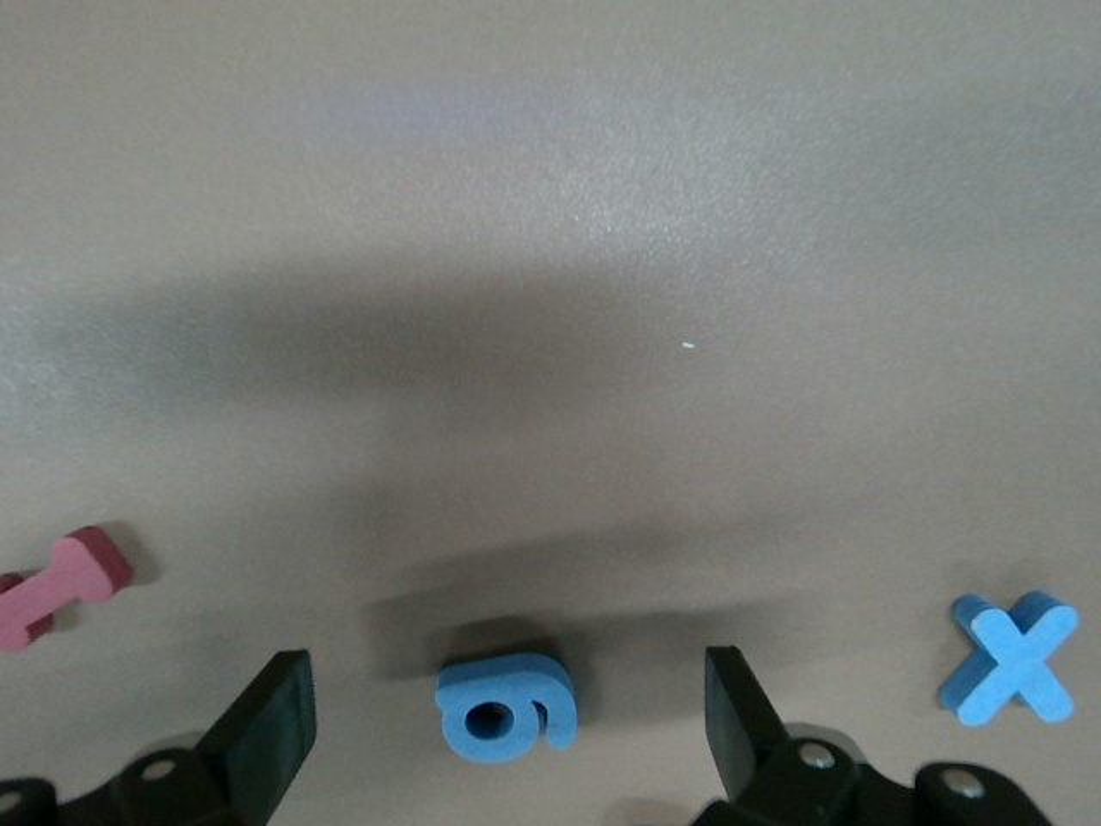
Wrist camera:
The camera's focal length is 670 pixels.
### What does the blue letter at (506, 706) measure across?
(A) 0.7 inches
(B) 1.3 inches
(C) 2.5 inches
(B)

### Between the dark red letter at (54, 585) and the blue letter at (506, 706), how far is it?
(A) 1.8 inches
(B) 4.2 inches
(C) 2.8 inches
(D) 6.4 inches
(B)

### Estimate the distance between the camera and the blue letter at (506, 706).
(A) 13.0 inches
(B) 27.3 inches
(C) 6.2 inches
(C)

